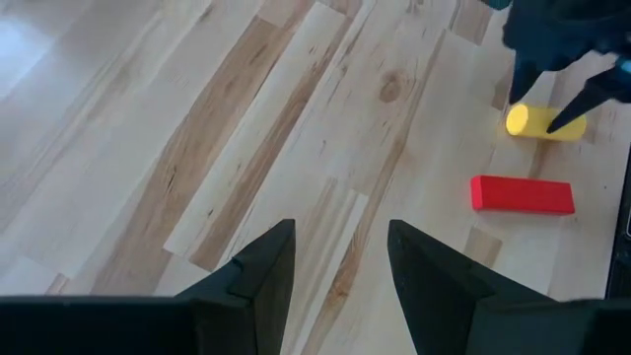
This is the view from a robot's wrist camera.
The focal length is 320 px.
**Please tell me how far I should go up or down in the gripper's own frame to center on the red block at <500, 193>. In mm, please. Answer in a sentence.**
The TCP, moving up or down in the end effector's frame to center on the red block at <500, 193>, needs to go 52 mm down.

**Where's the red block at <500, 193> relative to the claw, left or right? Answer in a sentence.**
With the gripper as reference, the red block at <500, 193> sits to the right.

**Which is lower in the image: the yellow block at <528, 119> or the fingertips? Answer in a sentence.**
In the image, the fingertips appear lower than the yellow block at <528, 119>.

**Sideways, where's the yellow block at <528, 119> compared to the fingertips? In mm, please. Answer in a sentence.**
The sideways correction needed to align the end effector with the yellow block at <528, 119> is 184 mm to the right.

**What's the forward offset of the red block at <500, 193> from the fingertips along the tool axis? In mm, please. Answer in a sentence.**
Projected onto the approach axis, the distance from the fingertips to the red block at <500, 193> comes to 164 mm.

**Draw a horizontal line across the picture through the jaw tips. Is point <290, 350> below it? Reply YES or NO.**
YES.

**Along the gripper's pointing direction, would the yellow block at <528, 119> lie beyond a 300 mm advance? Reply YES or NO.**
NO

